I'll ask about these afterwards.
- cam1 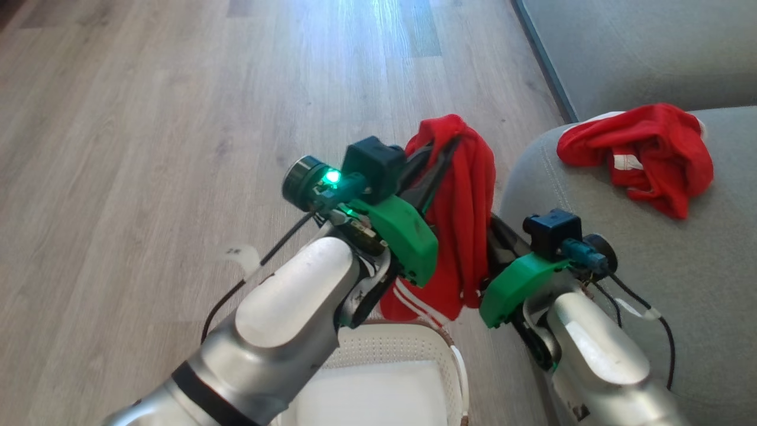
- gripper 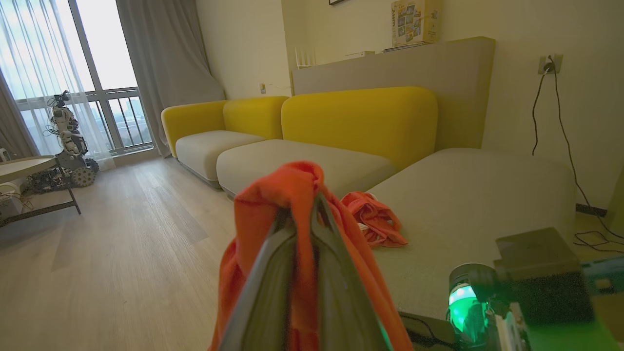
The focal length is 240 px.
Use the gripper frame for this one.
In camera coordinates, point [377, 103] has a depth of 1.29 m.
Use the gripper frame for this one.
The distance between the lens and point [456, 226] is 0.57 m.
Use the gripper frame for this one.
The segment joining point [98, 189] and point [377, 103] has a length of 2.71 m.
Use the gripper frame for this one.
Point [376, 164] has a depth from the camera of 1.14 m.
